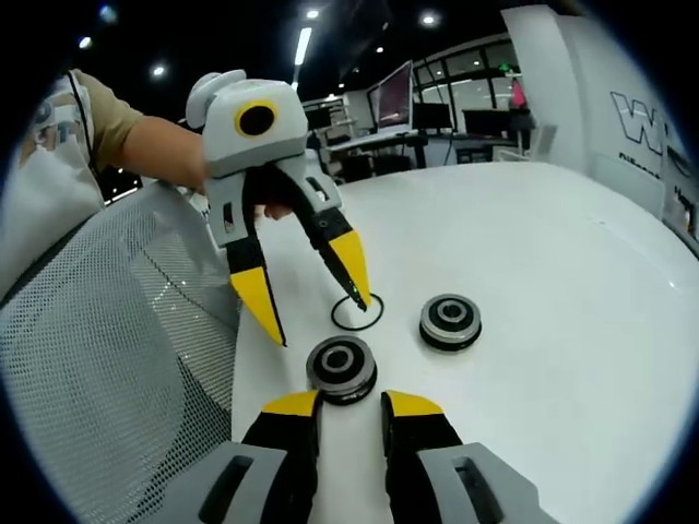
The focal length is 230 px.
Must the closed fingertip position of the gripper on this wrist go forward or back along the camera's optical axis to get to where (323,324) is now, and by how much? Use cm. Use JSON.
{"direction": "forward", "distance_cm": 5.6}

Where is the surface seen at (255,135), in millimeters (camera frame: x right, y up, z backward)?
(-64, 93, -122)

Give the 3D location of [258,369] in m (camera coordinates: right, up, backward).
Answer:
(-0.070, -0.069, -0.154)

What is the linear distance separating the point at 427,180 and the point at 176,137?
492mm

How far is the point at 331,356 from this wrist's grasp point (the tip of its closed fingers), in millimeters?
23

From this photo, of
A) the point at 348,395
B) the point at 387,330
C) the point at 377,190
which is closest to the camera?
the point at 348,395

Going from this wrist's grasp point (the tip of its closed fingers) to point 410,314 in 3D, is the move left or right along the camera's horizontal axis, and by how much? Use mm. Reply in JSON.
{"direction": "right", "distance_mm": 41}

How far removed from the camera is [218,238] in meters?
0.127

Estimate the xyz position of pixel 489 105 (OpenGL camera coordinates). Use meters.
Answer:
(1.867, 2.335, -2.052)

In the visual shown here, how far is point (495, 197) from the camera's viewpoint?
0.349 m

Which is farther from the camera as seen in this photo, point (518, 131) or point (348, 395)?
point (518, 131)

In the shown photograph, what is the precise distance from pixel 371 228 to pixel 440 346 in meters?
0.210

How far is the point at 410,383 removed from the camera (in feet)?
0.417

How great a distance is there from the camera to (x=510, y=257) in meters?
0.205

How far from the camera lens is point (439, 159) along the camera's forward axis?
1.656 m

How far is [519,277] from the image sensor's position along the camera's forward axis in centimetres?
17.8

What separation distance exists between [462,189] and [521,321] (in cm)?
34.8

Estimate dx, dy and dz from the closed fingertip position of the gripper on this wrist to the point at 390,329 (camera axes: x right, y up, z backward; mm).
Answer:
(24, 24, -40)

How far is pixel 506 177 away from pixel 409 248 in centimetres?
45.3

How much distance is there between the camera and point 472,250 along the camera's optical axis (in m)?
0.227

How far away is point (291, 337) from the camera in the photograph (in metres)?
0.176

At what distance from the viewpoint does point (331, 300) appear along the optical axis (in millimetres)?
205

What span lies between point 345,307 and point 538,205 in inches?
15.46

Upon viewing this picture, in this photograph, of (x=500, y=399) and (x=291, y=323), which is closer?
(x=500, y=399)

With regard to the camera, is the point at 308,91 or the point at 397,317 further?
the point at 308,91

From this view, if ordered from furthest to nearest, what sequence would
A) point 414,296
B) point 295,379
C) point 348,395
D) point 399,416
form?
point 414,296
point 295,379
point 348,395
point 399,416

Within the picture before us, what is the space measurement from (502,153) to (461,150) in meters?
0.388
